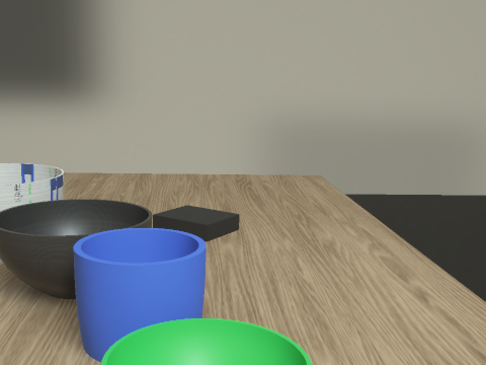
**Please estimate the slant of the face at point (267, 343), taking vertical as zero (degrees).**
16°

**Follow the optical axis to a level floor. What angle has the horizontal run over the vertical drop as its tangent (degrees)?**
80°

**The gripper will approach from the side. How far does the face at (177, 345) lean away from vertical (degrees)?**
25°

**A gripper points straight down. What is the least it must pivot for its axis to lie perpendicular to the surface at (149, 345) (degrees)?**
70°

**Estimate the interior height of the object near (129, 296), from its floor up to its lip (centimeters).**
6.5 centimetres

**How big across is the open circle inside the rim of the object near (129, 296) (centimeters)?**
8.2 centimetres

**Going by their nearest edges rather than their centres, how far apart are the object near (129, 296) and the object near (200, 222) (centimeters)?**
21.6 centimetres

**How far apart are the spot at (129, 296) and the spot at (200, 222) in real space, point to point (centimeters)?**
31.7 centimetres

